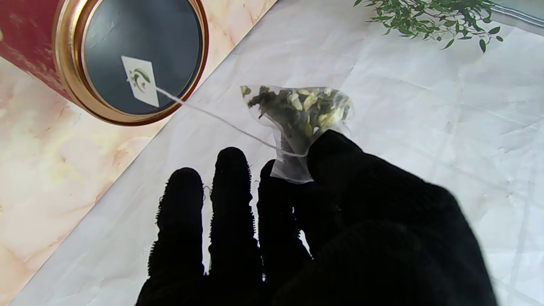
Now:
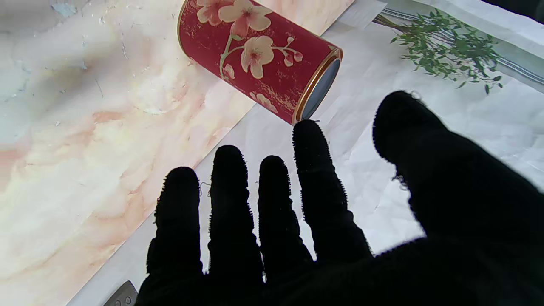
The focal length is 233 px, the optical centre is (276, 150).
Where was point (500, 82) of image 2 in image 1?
[498, 35]
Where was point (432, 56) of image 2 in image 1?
[407, 14]
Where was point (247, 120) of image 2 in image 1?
[173, 126]
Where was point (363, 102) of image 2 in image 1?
[321, 82]
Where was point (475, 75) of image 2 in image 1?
[465, 30]
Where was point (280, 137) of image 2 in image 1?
[214, 138]
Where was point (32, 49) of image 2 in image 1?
out of view
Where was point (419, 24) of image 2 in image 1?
out of view
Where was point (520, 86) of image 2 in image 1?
[526, 37]
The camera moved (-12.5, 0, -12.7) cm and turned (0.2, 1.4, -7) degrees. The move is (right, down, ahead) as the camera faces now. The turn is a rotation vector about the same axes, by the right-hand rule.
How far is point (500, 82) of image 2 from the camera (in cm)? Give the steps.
Same point in image 1: (498, 35)
Lens distortion: too large to triangulate
Depth: about 60.3 cm
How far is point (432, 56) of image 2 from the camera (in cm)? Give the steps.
Same point in image 1: (407, 14)
Lens distortion: small
With the camera's turn undone = (407, 14) rotated by (-0.2, -1.4, 7) degrees = (415, 33)
Shift in y = 33 - 56 = -23 px
Pixels from centre = 33 - 150 = -117 px
Depth = (focal length * move down - pixels from centre * move ahead) / shift = (233 * 0 - (-117) * (-12.7)) / (-23) = (0 - 1485.9) / (-23) = -1485.9 / (-23) = 64.6 cm
